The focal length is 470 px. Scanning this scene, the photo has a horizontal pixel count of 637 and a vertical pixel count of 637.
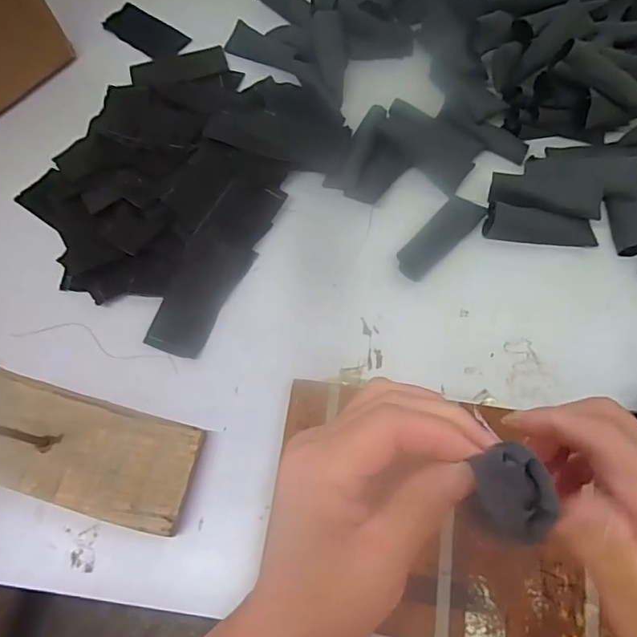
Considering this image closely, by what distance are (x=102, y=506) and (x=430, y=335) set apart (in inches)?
12.30

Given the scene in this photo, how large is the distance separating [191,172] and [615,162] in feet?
1.407

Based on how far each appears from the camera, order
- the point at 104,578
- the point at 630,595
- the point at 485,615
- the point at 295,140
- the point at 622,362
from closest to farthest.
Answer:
the point at 630,595, the point at 485,615, the point at 104,578, the point at 622,362, the point at 295,140

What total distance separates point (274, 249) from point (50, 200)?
25.0 centimetres

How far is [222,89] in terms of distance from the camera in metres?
0.556

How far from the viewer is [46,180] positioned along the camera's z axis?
52.4 cm

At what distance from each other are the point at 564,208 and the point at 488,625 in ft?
1.188

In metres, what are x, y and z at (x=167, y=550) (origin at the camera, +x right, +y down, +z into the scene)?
(-0.125, 0.192, 0.396)

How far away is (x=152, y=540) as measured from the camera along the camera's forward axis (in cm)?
39.6

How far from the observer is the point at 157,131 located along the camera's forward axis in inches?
20.25

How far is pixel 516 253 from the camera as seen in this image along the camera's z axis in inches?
18.57

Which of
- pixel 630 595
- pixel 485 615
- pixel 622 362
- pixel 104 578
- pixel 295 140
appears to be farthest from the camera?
pixel 295 140

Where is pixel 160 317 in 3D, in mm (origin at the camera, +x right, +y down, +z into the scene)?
(-150, -1, 452)

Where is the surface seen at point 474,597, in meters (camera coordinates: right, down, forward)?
(0.115, 0.205, 0.349)

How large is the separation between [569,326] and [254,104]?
15.98 inches

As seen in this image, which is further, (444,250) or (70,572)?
(444,250)

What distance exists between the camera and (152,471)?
38.4cm

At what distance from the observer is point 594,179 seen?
18.26 inches

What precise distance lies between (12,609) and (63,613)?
0.114m

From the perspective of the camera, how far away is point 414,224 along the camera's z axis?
48.5 centimetres

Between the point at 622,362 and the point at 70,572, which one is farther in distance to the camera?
the point at 622,362

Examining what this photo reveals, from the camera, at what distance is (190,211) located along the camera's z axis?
476 mm

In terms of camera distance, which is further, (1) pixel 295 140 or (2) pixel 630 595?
(1) pixel 295 140
